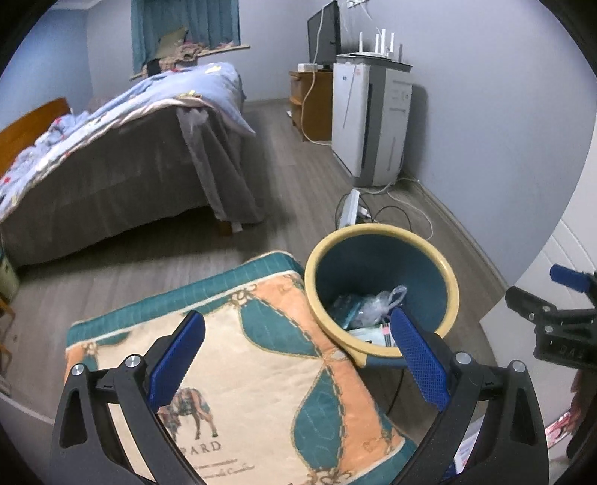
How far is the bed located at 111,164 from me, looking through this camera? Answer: 53.5 centimetres, roughly.
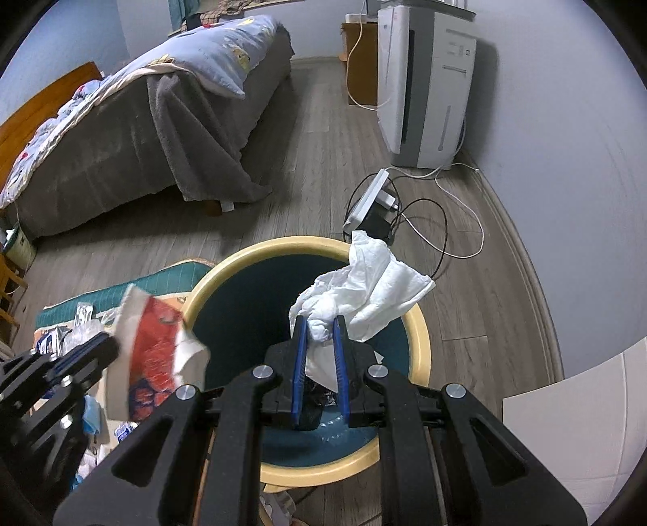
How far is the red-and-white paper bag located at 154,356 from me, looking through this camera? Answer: 12.9 centimetres, roughly.
